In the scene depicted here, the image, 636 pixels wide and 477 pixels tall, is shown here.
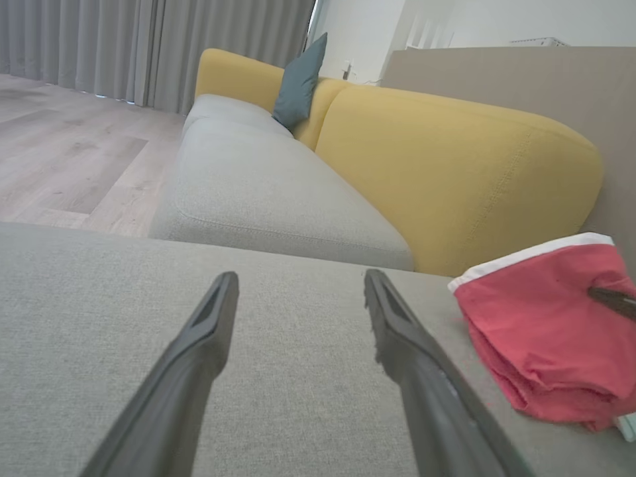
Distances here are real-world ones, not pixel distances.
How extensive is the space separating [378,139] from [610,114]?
57.4 cm

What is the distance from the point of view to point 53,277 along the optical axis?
279mm

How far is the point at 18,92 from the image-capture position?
2.29m

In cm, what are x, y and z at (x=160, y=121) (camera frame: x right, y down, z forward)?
(-136.7, -101.8, 277.0)

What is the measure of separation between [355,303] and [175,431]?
0.34 metres

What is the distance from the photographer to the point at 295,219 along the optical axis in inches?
25.88

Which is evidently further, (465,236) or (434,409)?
(465,236)

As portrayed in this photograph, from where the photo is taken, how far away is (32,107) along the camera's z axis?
6.706 ft

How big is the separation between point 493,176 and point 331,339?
1.785ft

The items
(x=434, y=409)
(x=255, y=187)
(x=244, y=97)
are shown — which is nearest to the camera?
(x=434, y=409)

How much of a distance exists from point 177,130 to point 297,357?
2802mm

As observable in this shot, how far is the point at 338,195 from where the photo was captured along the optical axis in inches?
34.15

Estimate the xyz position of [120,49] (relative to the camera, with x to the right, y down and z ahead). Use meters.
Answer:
(-1.840, -1.769, 2.930)

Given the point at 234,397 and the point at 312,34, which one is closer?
the point at 234,397

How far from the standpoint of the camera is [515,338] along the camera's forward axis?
0.33 metres

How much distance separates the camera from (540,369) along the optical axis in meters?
0.30

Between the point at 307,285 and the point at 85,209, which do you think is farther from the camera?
the point at 85,209

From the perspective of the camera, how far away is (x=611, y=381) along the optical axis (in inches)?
11.26

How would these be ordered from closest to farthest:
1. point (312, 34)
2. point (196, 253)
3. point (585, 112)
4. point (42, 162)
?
1. point (196, 253)
2. point (585, 112)
3. point (42, 162)
4. point (312, 34)

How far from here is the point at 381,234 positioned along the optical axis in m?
0.75

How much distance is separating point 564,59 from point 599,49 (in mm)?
89

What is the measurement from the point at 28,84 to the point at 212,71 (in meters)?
1.68

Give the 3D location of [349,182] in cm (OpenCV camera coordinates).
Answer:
(11.5, -20.7, 122.6)
